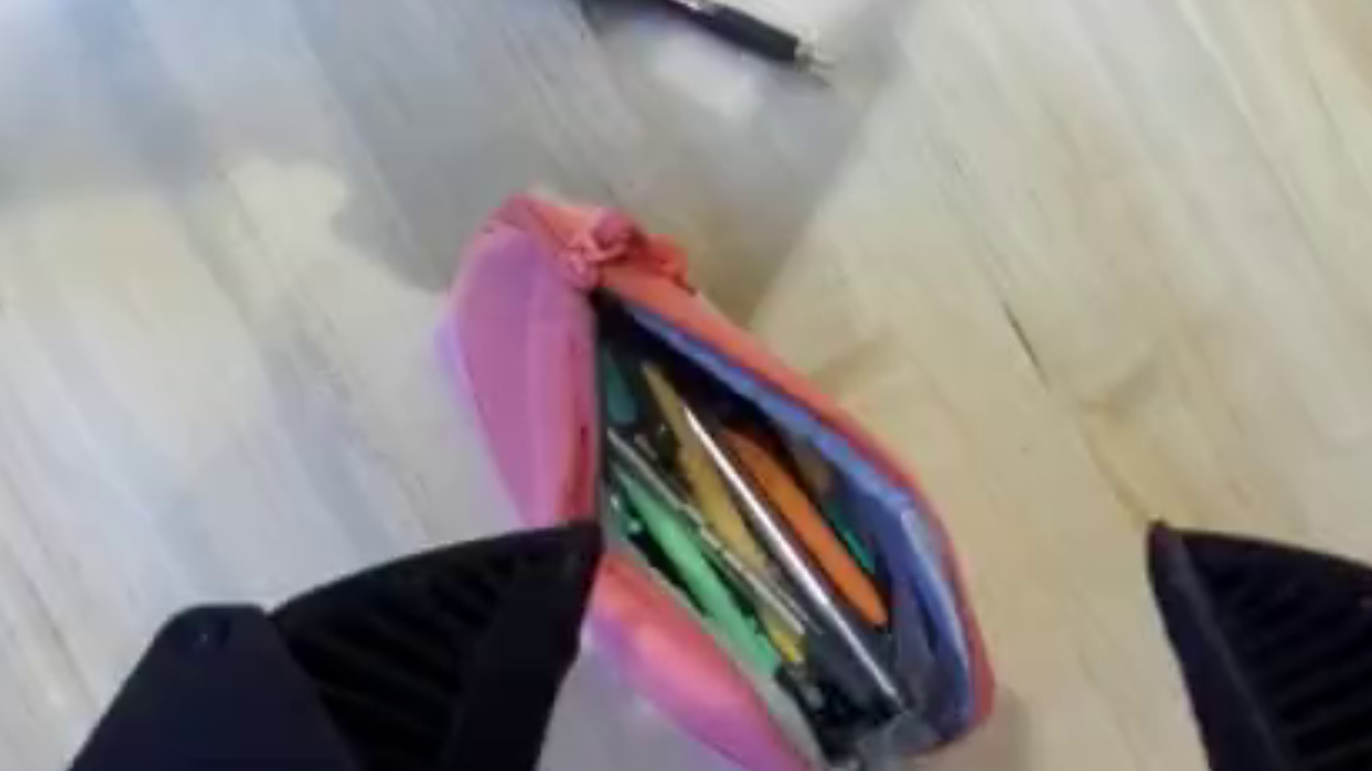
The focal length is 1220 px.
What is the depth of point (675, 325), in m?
0.35
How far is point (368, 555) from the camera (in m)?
0.41
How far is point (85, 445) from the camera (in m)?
0.40
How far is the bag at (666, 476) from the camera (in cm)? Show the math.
True size ≈ 21.7 cm
Endpoints: (462, 272), (936, 746)
Size in the image = √((936 - 462)² + (746 - 272)²) = 670 px
Depth = focal length · true size / size in the image = 1220 · 21.7 / 670 = 39.5 cm
